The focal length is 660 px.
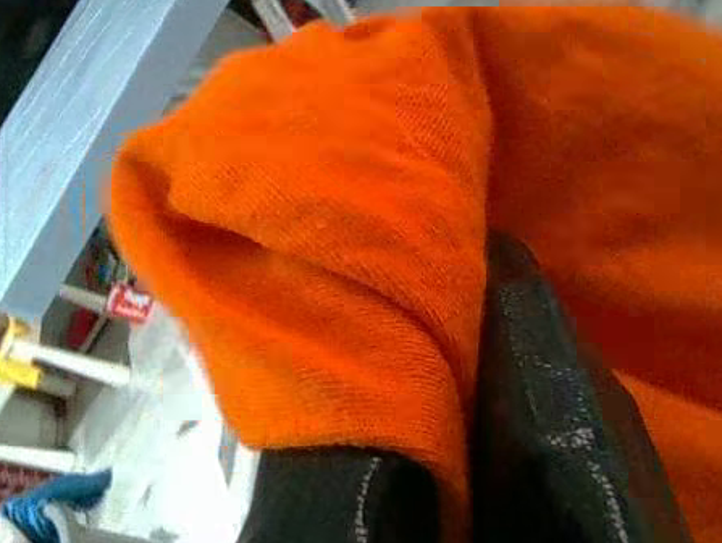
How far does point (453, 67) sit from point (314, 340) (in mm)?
50

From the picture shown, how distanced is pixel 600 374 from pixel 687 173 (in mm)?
57

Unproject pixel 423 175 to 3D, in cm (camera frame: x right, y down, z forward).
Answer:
(0.7, -1.1, 7.5)

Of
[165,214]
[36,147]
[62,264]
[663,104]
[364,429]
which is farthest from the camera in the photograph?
[36,147]

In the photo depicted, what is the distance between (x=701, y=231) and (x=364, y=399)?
0.071 m

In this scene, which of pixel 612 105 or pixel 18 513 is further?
pixel 18 513

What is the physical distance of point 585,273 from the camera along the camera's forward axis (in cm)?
10.1

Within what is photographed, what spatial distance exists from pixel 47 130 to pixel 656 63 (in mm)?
876

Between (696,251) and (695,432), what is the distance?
33mm

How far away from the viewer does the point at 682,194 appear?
103 millimetres

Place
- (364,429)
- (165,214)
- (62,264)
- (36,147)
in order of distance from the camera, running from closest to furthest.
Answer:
(364,429), (165,214), (62,264), (36,147)

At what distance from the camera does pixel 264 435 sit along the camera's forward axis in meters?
0.059

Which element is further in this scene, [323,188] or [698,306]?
[698,306]

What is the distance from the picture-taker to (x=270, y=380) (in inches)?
2.38

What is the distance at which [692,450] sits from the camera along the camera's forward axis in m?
0.077

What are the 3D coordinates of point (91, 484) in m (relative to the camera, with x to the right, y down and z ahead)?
(-0.326, 0.255, 0.833)

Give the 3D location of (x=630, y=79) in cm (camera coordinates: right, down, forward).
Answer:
(4.3, -3.0, 10.2)

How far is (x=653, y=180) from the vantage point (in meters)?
0.103

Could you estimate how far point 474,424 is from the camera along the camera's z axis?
64 millimetres

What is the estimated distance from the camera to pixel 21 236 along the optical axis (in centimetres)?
68.1

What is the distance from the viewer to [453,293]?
6.5cm

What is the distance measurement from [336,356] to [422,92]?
0.139 ft

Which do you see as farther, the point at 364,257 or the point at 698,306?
the point at 698,306
